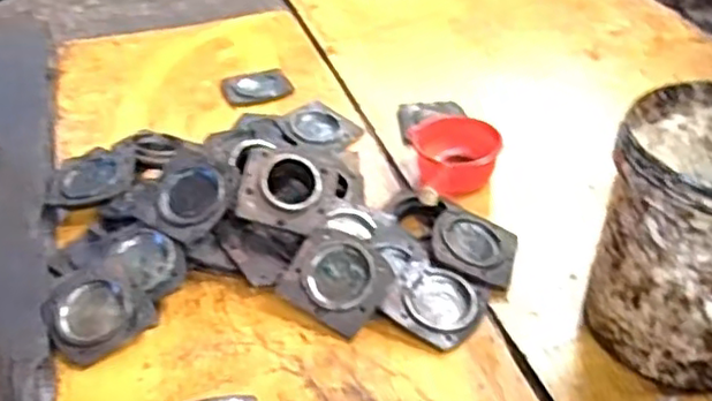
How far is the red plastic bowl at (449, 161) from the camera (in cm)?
131.3
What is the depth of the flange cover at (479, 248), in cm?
114.2
